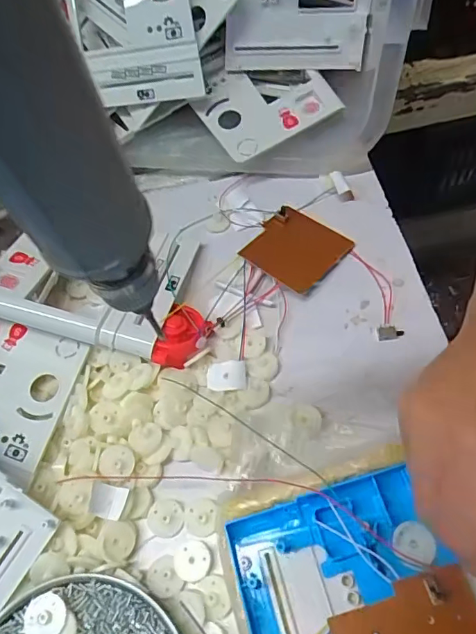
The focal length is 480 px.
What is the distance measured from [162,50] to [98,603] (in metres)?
0.416

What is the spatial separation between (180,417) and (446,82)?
417 mm

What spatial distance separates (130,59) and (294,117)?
153mm

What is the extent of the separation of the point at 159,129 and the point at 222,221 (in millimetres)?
120

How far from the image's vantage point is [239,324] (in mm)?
371

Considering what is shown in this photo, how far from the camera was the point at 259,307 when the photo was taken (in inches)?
14.91

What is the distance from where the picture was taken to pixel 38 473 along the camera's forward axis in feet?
1.072

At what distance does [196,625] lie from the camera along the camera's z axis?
278mm

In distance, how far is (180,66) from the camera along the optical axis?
0.408 meters

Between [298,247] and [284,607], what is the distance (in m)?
0.263

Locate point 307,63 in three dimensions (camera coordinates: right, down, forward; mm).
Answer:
(63, -230, 432)

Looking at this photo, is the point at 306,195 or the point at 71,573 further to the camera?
the point at 306,195

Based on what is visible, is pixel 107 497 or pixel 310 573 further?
pixel 107 497

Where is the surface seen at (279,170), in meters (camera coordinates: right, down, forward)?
(0.039, -0.136, 0.442)

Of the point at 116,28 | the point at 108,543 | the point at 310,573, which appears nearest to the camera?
the point at 310,573

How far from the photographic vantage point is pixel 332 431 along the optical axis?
0.319m

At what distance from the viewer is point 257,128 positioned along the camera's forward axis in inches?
16.77

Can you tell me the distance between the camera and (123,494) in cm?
31.3

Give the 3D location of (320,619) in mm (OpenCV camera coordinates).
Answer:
(43, 158, 250)

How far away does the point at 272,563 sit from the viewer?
0.874 feet

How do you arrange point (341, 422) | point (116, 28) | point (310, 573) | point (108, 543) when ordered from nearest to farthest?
point (310, 573) < point (108, 543) < point (341, 422) < point (116, 28)

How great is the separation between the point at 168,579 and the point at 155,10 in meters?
0.431

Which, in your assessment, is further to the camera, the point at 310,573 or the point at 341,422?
the point at 341,422
